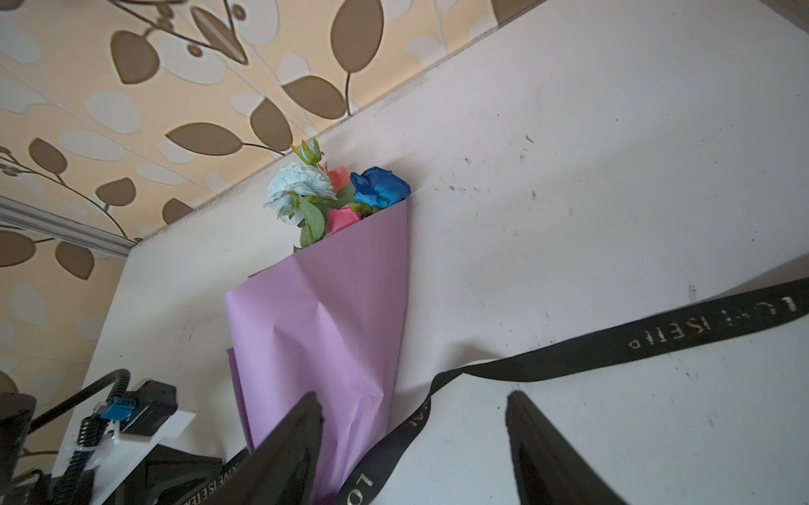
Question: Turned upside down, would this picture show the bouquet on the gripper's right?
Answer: yes

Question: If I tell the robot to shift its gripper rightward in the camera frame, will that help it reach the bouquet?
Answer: no

